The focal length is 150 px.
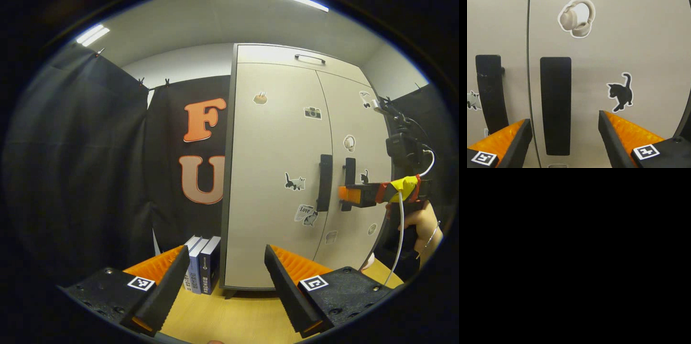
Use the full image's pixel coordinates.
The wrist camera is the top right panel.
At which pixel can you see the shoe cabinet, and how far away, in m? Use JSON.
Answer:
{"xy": [641, 39], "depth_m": 0.177}

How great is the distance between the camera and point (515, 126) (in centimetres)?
13.2

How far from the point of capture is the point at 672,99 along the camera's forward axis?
0.694 ft

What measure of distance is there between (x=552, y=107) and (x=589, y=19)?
0.422 feet

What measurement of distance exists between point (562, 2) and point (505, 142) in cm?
18.6

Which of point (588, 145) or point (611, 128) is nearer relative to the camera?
point (611, 128)

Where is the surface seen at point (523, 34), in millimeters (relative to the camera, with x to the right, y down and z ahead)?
(-69, -70, 163)

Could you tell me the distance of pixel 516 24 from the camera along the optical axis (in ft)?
0.52

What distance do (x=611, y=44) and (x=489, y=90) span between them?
15.9cm

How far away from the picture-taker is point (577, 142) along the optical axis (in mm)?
220

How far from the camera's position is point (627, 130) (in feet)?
0.38

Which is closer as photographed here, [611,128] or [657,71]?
[611,128]

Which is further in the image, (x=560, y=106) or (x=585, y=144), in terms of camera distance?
(x=585, y=144)

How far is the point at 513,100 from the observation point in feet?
0.62

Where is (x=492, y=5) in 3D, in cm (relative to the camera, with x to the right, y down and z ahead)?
(-12.0, -11.9, 14.5)

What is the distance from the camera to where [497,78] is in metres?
0.13

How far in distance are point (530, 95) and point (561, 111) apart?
0.186 feet

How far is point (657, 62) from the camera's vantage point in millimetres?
189
